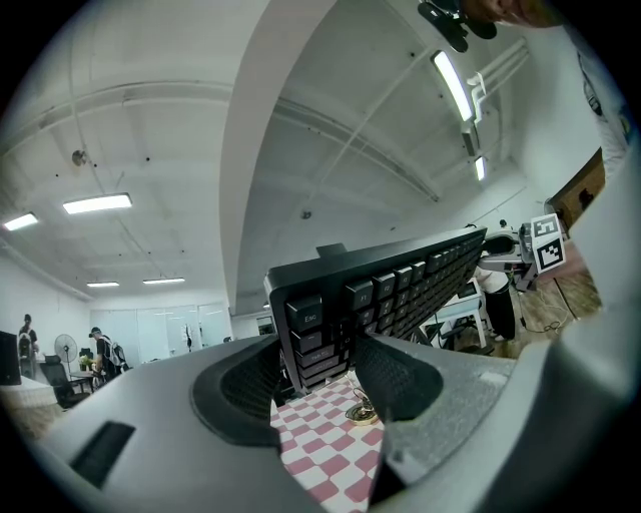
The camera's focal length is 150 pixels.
1. Which of the two, the spot at (446, 153) or the spot at (442, 313), is further from the camera?
[1] the spot at (442, 313)
[2] the spot at (446, 153)
[2]
2. I need the actual distance from the spot at (337, 169) to the spot at (332, 131), not the on-screen one.
[1] 1ft
[2] 2ft
[3] 3ft
[3]
3. What's the camera's distance to the spot at (359, 176)?
[1] 10ft
[2] 17ft
[1]
4. Depth estimate for the spot at (332, 131), please.
[1] 3ft
[2] 6ft
[2]
